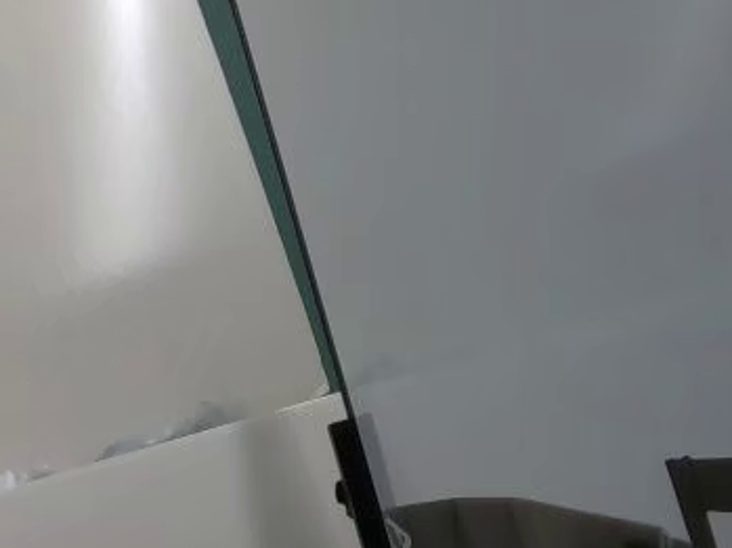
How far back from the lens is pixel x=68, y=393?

1.263 metres

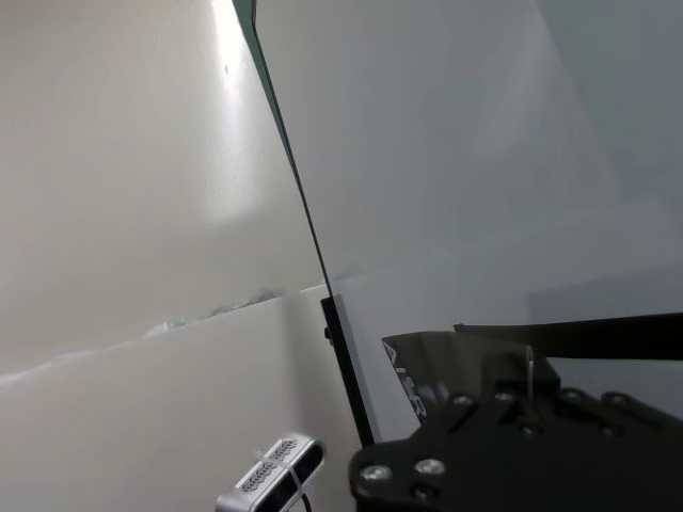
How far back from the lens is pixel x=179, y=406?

1.045 metres

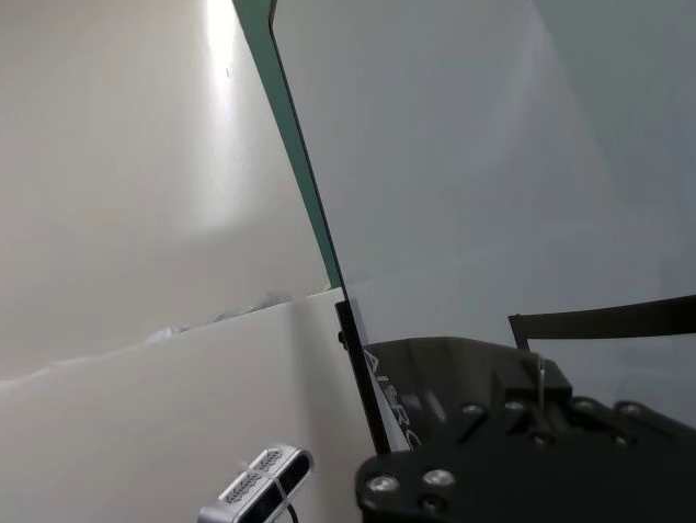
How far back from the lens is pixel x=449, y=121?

0.462 metres

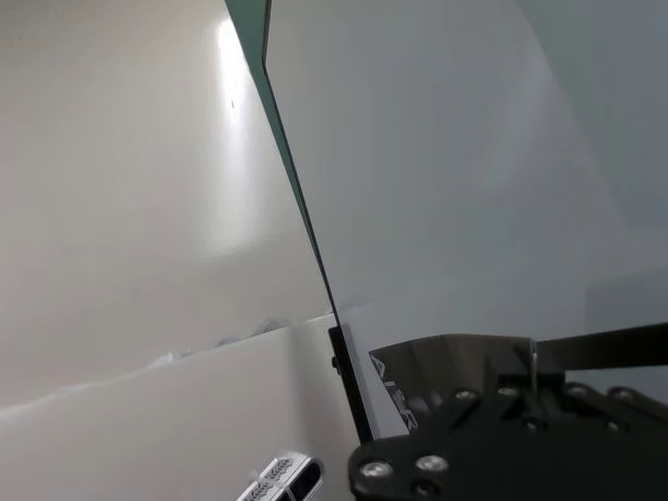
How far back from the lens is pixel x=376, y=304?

0.698 metres

